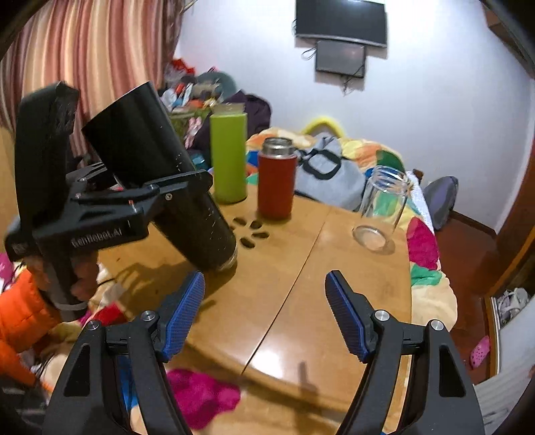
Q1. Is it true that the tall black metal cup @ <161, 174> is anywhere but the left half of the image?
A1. No.

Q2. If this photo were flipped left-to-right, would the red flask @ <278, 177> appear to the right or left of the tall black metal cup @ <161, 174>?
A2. Left.

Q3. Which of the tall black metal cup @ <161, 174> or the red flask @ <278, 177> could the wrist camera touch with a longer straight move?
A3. The red flask.

